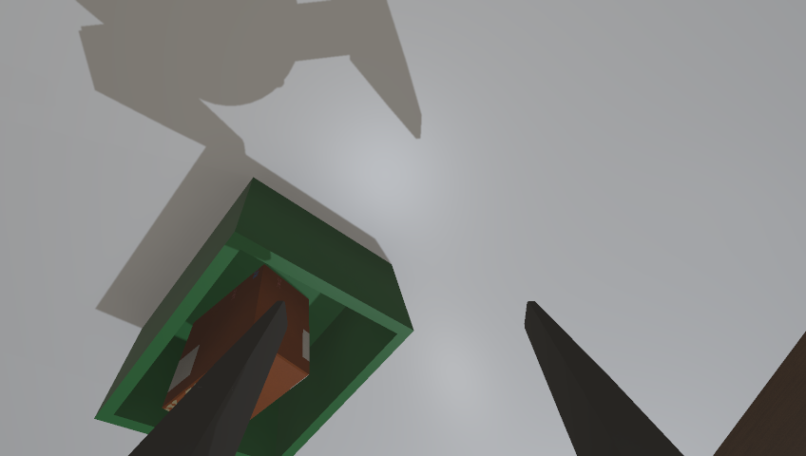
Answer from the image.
pointing at the box at pixel 234,324: required horizontal and vertical move 3.7 inches to the left, then 1.6 inches down.
pointing at the bin at pixel 332,324: required horizontal and vertical move 2.1 inches to the left, then 3.1 inches down.
pointing at the spot at 796,13: required horizontal and vertical move 9.9 inches to the right, then 4.9 inches up.
